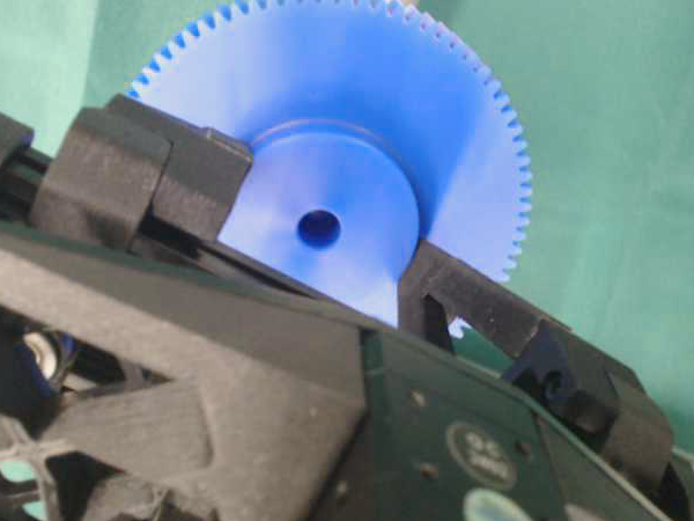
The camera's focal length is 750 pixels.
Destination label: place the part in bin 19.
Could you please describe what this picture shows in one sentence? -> A large blue gear with a round hub and a central hole lies on a green surface, with the black jaws of a gripper around its hub.
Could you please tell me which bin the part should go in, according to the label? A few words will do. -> Bin 19
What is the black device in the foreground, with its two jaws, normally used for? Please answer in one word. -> Gripping
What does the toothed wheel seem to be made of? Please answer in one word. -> Plastic
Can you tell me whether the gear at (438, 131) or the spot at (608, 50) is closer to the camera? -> gear at (438, 131)
